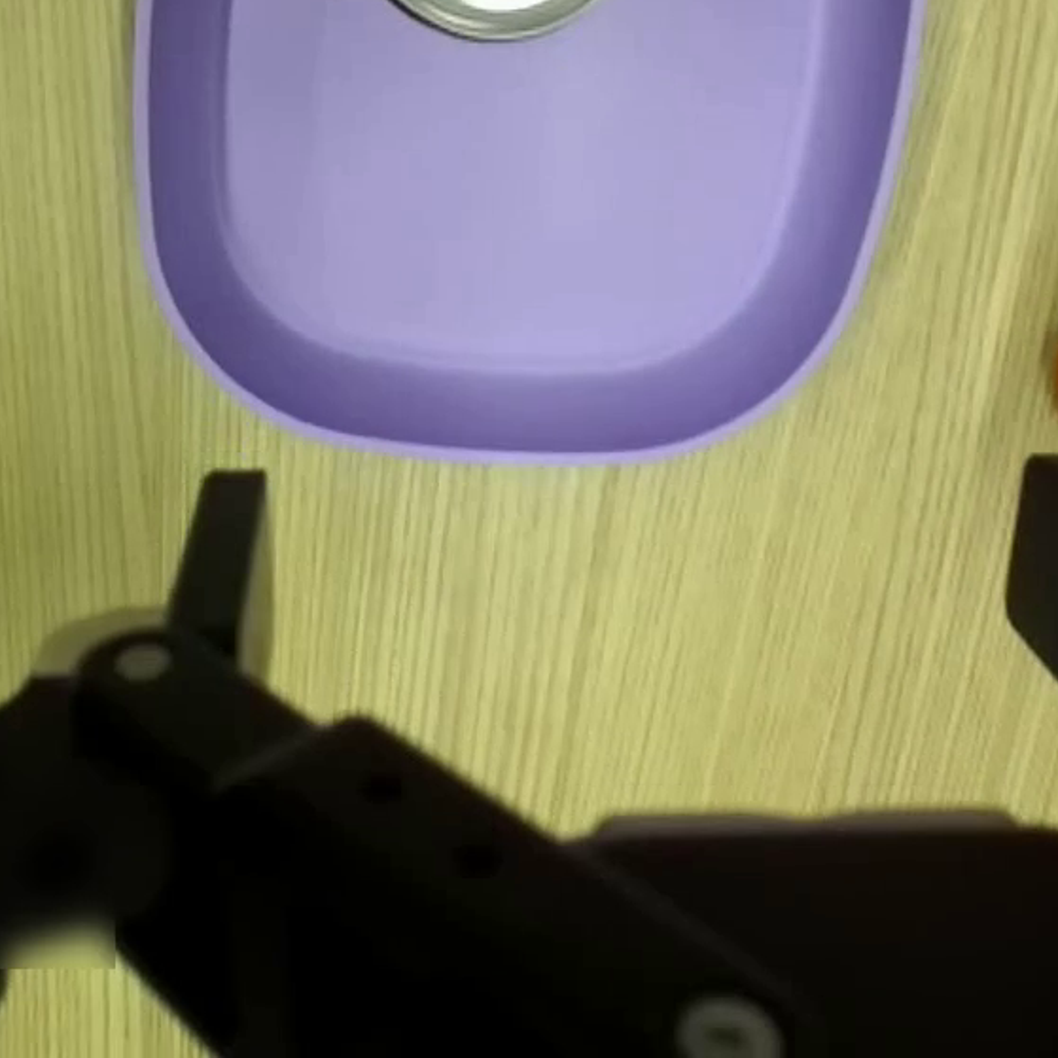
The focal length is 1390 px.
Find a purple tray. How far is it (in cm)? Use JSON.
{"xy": [510, 246], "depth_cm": 37.2}
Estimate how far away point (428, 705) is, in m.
0.425
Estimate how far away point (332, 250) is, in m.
0.371
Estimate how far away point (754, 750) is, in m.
0.431
